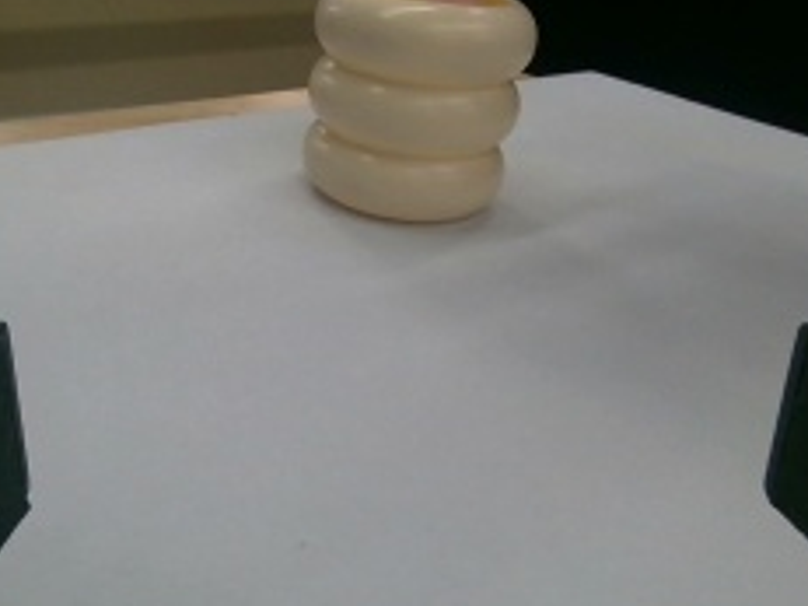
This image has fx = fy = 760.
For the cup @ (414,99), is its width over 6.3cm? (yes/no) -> Yes
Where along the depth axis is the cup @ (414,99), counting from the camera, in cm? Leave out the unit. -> 33.6
